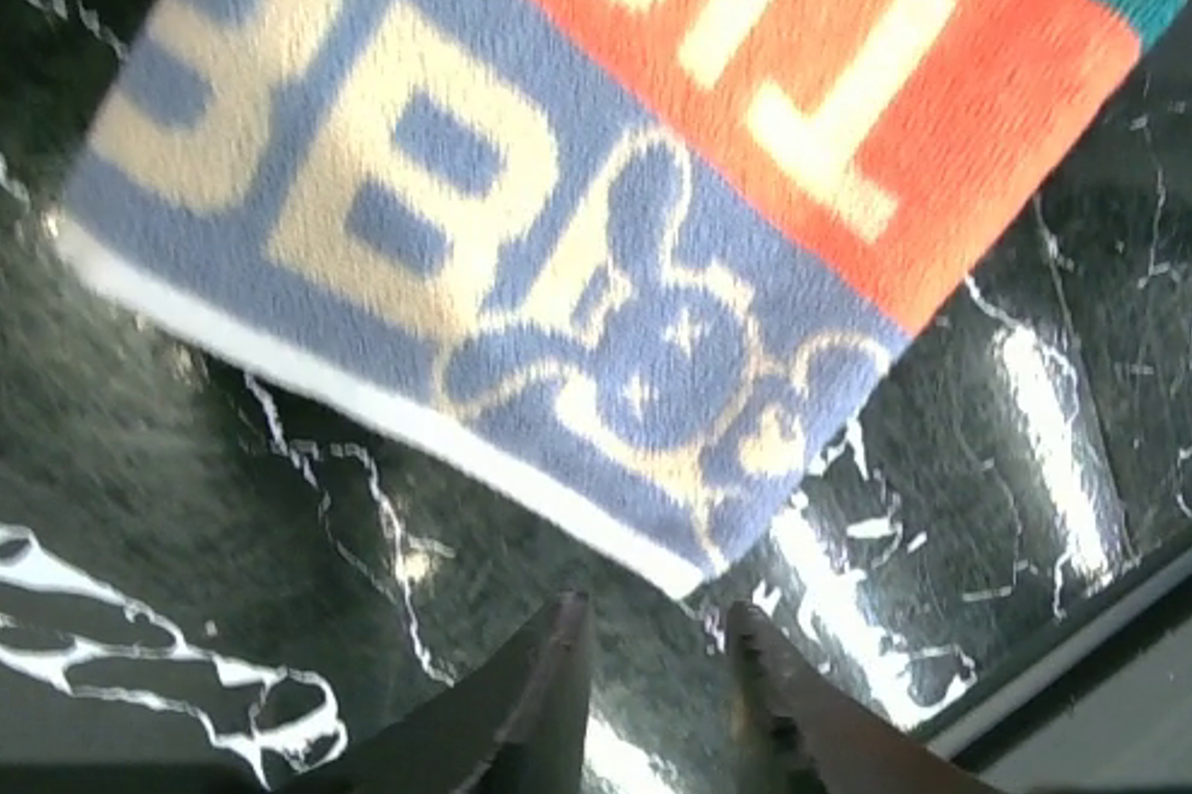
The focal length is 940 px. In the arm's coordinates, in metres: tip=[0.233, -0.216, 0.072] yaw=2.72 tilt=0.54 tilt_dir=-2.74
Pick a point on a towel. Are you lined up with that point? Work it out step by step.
Towel: at (587, 199)
Where the gripper would land: (585, 516)
Offset right in the image: about 0.003 m
Offset up in the image: about 0.058 m
Image right, in the arm's axes = (cos(yaw), sin(yaw)) = (cos(2.72), sin(2.72)) = (-0.912, 0.409)
Image up, in the arm's axes = (-sin(yaw), cos(yaw)) = (-0.409, -0.912)
Move = offset right * image right + offset up * image up = 0.003 * (-0.912, 0.409) + 0.058 * (-0.409, -0.912) = (-0.026, -0.052) m
New position = tip + move = (0.233, -0.216) + (-0.026, -0.052) = (0.207, -0.268) m
Length of the move = sqrt((-0.026)^2 + (-0.052)^2) = 0.058 m
Lined up (within 0.02 m)? 0.058 >= 0.02, so no
